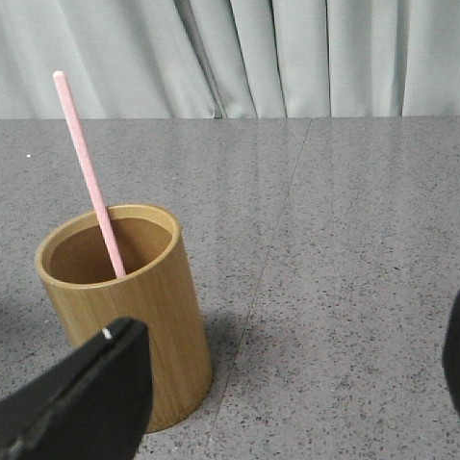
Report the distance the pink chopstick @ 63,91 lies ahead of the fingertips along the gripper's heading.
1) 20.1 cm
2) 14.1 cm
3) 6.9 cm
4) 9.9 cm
1
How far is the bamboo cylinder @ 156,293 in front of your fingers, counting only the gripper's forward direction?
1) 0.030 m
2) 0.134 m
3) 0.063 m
2
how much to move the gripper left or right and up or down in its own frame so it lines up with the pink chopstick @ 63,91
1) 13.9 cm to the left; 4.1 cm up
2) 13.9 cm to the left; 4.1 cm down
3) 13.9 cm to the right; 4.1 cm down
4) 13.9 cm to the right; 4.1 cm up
1
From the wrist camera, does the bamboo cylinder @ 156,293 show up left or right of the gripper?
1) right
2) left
2
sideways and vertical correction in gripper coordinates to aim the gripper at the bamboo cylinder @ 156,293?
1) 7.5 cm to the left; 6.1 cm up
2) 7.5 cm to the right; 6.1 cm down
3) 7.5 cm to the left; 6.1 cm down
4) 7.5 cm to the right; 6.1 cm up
3
